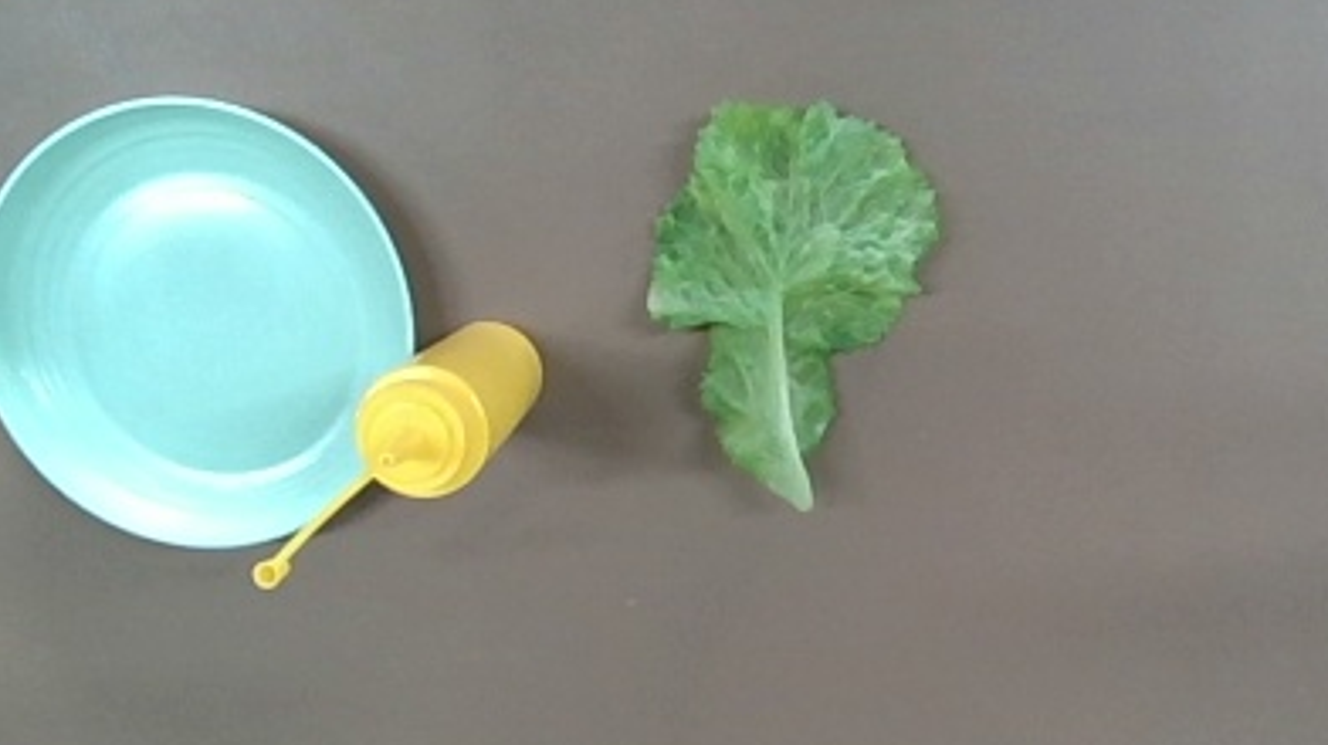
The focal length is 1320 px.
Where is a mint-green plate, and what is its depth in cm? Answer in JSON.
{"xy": [194, 309], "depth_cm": 59.2}
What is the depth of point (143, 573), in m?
0.63
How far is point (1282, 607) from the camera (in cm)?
60.8
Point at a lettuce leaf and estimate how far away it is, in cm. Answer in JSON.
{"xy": [794, 238], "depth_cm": 56.3}
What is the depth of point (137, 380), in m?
0.60
